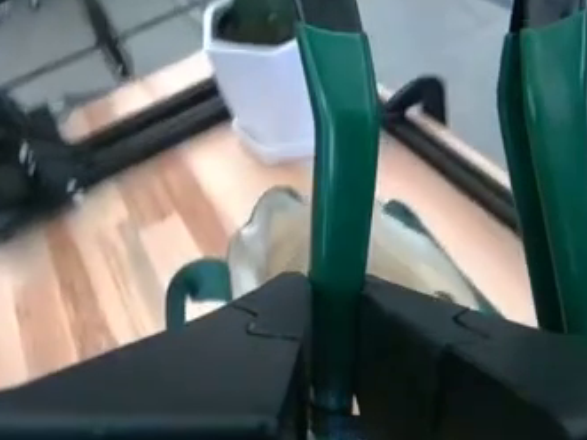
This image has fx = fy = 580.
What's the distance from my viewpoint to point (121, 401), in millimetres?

About 39 mm

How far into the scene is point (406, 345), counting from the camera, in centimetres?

About 7.0 cm

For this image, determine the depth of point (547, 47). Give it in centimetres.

About 8.7 cm

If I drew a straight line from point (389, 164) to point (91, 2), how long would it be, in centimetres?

About 105.3 cm

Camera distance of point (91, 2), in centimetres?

About 132.2 cm

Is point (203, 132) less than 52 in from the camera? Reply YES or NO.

YES

